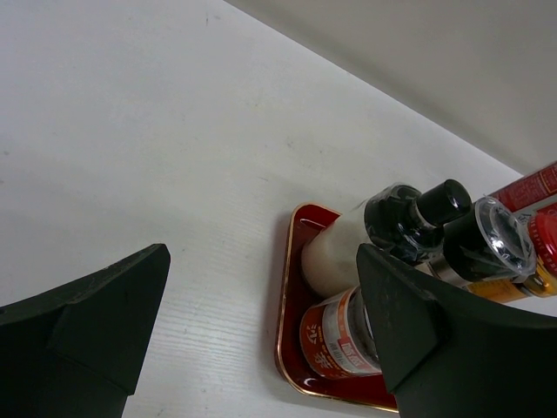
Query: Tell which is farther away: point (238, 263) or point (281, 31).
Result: Point (281, 31).
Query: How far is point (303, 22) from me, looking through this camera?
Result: 50.6 cm.
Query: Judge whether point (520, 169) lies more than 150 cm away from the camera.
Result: No.
